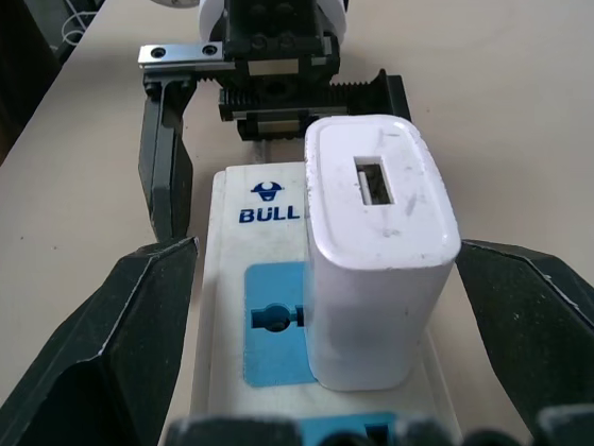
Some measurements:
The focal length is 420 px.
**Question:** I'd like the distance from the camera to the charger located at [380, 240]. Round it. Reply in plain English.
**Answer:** It's 7cm away.

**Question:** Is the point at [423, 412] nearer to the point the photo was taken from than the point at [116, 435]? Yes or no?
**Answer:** no

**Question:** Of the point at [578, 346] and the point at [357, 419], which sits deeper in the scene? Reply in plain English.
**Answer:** The point at [357, 419].

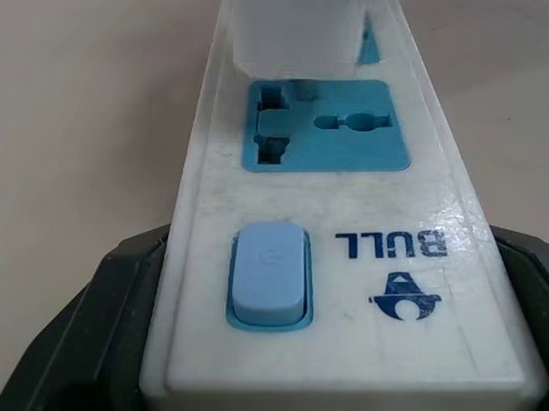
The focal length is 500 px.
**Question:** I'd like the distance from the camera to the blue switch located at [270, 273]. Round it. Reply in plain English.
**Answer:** It's 8cm away.

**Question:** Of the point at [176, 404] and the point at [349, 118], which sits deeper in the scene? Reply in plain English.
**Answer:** The point at [349, 118].

